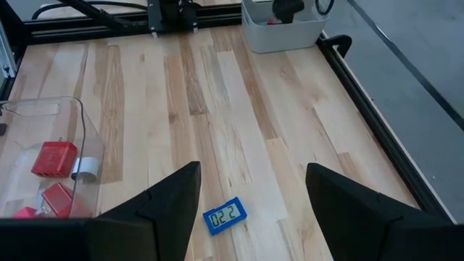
what's the forward distance to the small red rectangular block at (55, 159) from the fingertips along the gripper's pointing direction
A) 5.4 inches
B) 9.7 inches
B

vertical gripper-frame offset to the small blue clock at (225, 216)?
A) down: 7.6 inches
B) up: 7.6 inches
A

Measured only along the gripper's pointing direction, how far away from the fingertips is the small blue clock at (225, 216)?
A) 7.8 inches
B) 2.7 inches
C) 4.6 inches
D) 1.6 inches
A

How far sideways must you move the gripper to be aligned with the small blue clock at (225, 216)?
A) right: 0.9 inches
B) left: 0.9 inches
B

What left-right shift would put the TCP in line with the small red rectangular block at (55, 159)?
A) right: 11.9 inches
B) left: 11.9 inches
B

